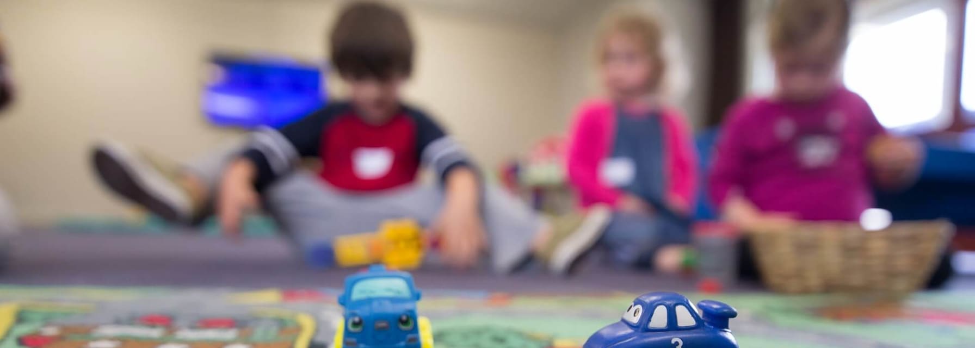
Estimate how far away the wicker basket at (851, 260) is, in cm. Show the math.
Opposite edges: (749, 241), (954, 235)
Physical size ≈ 27.3 cm
Apparent size = √((954 − 749)² + (241 − 235)²) = 205 px
Focal length ≈ 580 px
Distance from the camera = focal length × physical size ÷ apparent size = 580 × 27.3 ÷ 205 = 77.2 cm
